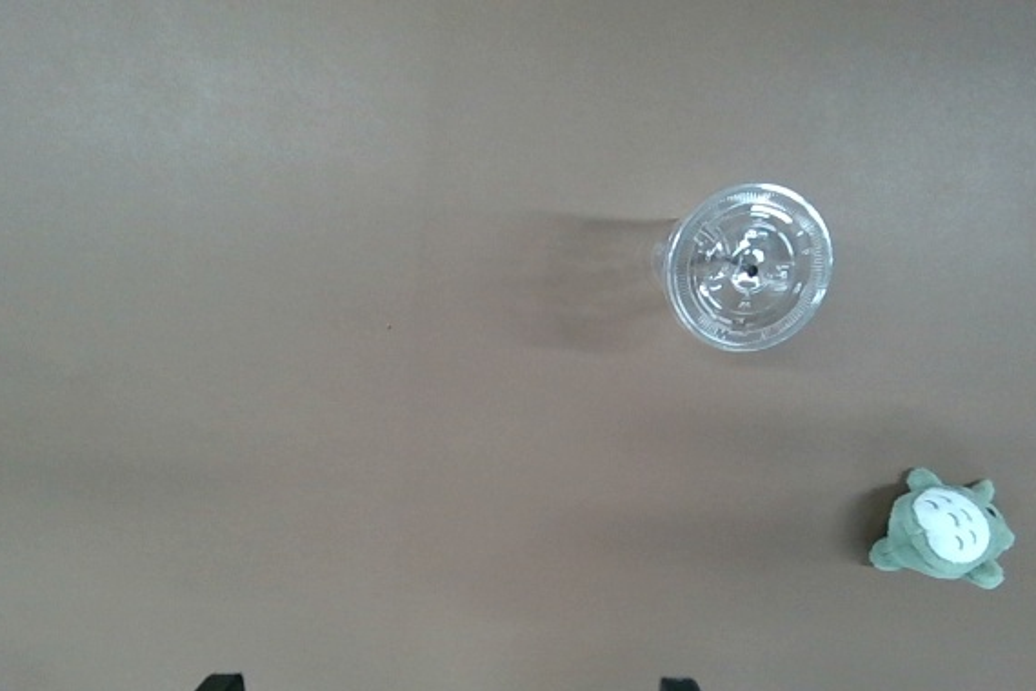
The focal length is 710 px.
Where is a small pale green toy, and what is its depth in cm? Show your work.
Position in the image: (947, 531)
Endpoints: (890, 516), (1013, 540)
Size in the image = √((1013 - 890)² + (540 - 516)²) = 125 px
Real size ≈ 10.5 cm
Distance from the camera = focal length · real size / size in the image = 710 · 10.5 / 125 = 59.6 cm
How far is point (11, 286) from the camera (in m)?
0.557
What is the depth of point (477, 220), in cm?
54.7
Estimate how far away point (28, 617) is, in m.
0.647
